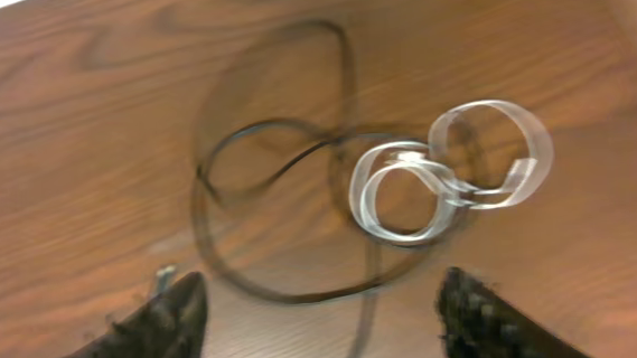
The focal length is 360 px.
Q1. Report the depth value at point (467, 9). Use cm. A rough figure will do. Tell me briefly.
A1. The camera sees point (467, 9) at a depth of 38 cm.

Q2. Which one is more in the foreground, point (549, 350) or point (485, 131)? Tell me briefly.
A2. Between point (549, 350) and point (485, 131), the one closer to the camera is point (549, 350).

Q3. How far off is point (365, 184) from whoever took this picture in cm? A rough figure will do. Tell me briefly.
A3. Point (365, 184) has a depth from the camera of 36 cm.

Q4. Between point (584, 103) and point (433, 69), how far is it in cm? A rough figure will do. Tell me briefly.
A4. Point (584, 103) lies at a distance from point (433, 69) of about 15 cm.

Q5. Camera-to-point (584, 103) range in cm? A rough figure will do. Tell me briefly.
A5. Measured from the camera, point (584, 103) is 36 cm away.

